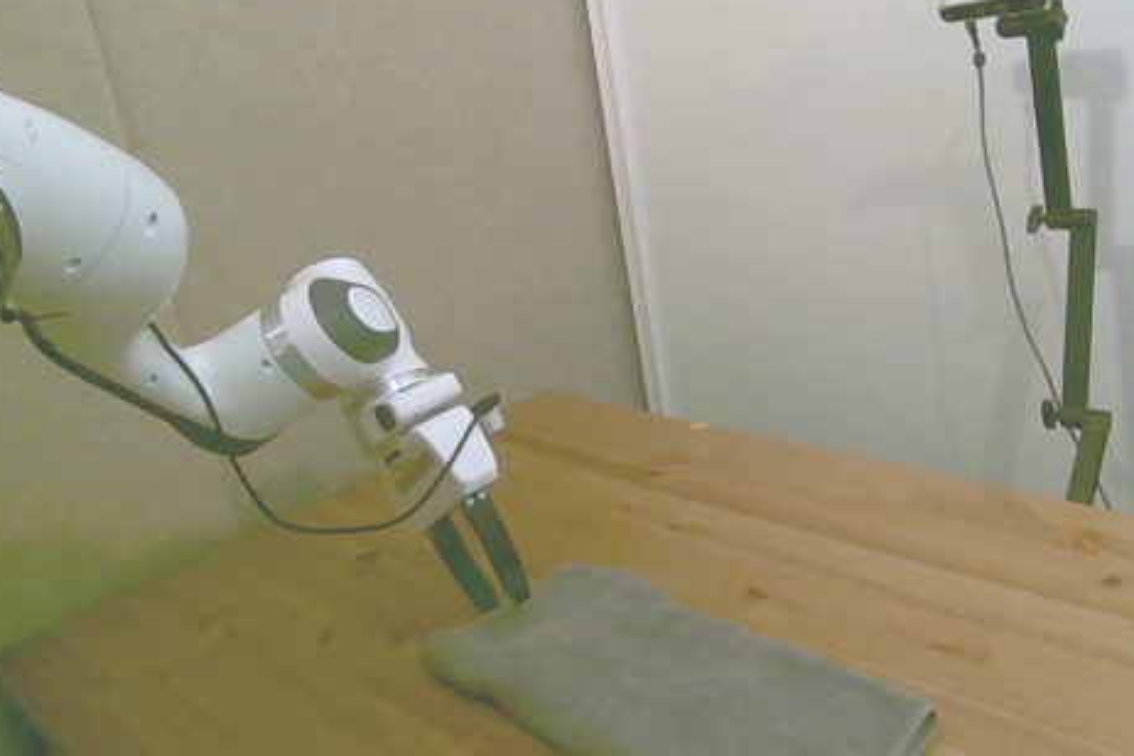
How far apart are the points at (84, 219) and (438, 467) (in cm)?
35.9
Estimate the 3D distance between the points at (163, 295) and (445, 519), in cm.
38.3
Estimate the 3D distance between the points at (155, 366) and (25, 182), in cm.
23.2
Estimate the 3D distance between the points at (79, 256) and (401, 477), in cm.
41.4
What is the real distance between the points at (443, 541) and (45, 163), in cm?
50.1
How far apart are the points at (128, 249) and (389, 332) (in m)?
0.265
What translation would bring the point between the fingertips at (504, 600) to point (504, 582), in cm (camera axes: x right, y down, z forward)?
0.8, -2.9, -4.4
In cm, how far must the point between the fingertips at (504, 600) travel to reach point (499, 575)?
5.5
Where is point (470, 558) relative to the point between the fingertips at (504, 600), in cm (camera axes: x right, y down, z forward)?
-4.0, -2.6, 4.0
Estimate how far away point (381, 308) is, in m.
0.837
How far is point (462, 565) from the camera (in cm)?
90.3
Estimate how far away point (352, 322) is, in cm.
78.2
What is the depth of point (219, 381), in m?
0.771
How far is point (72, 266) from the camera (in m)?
0.552
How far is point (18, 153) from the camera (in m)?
0.513
